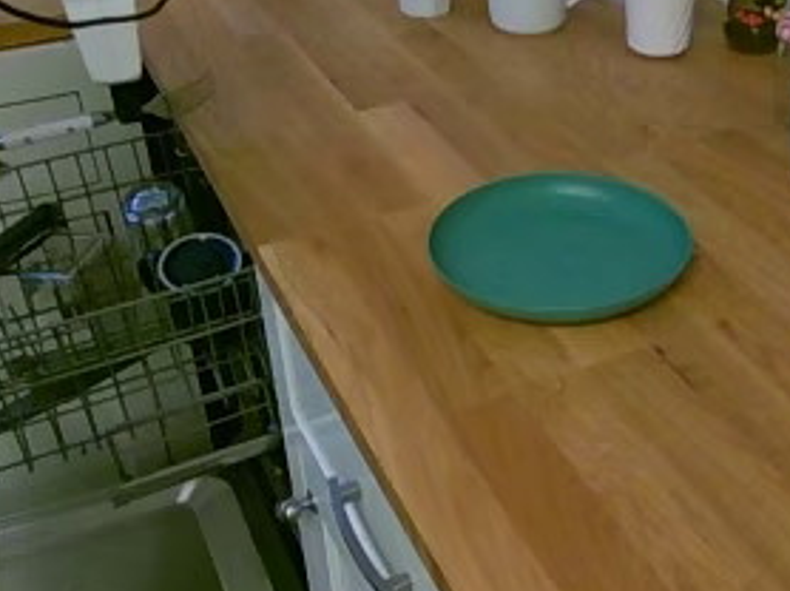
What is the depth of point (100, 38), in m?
0.818
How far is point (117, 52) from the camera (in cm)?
82.9
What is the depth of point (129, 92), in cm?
94.9
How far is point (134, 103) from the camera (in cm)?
96.0
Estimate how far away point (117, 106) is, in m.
0.956
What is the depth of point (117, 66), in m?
0.835
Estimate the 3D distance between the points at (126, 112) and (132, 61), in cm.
14.1
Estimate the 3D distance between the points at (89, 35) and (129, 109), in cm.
15.5
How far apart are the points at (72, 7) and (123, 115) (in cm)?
17.5
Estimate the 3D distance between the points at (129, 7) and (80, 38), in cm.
4.2
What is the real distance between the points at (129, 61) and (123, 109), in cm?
13.7
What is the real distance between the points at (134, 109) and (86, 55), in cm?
14.6
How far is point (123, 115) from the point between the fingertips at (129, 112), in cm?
1.1
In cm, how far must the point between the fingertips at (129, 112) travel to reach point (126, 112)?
1.1
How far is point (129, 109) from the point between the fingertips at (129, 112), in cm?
1.4
